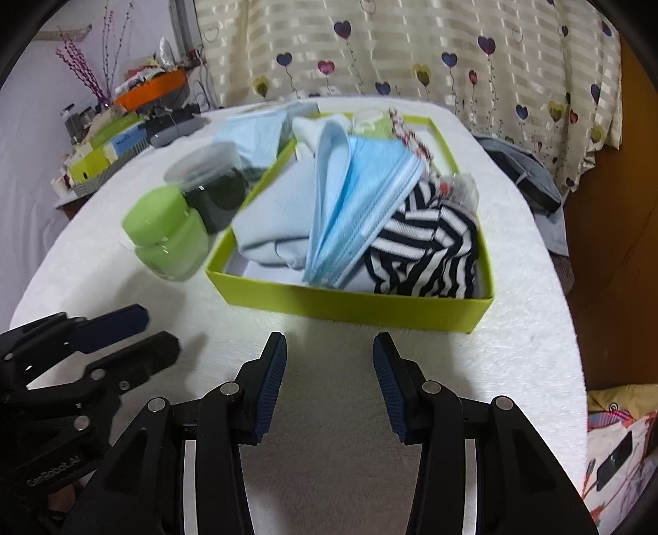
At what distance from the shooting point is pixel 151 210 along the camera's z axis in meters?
0.137

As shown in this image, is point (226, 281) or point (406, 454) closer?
point (406, 454)

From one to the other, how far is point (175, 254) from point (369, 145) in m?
0.141

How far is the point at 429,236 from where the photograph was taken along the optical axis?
115mm

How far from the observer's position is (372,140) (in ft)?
0.387

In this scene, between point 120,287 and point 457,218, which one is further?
point 120,287

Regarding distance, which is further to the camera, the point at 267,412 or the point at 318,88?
the point at 318,88

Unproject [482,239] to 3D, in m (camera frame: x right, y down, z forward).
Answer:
(0.085, -0.020, 0.120)

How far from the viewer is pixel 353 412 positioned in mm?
108

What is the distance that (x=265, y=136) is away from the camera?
0.210m

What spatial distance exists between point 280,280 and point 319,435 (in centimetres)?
9.6

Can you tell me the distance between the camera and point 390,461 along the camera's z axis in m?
0.090

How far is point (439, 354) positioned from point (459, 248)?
56 mm

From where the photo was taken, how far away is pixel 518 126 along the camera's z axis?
1.700 feet

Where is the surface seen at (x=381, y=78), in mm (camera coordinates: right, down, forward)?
(147, -537, 523)

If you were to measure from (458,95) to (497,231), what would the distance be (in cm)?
64.6

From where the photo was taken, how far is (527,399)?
0.306 ft

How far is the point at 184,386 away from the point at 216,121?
59.6cm

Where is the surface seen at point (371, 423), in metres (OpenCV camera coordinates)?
(0.021, 0.069, 0.103)

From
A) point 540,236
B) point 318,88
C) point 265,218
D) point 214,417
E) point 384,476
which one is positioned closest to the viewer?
point 214,417

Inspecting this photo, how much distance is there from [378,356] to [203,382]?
0.096 meters

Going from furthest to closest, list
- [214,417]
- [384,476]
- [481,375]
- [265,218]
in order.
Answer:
[265,218], [481,375], [384,476], [214,417]

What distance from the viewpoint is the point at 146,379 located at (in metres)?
0.088
